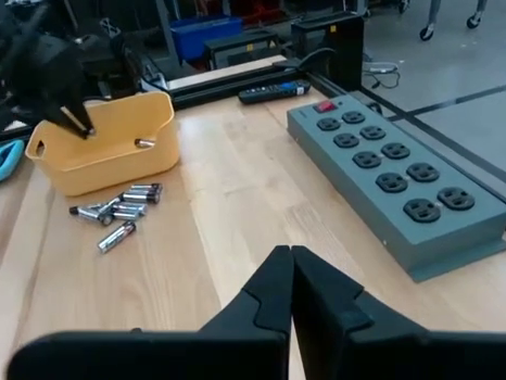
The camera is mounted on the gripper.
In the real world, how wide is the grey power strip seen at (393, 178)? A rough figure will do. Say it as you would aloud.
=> Four inches.
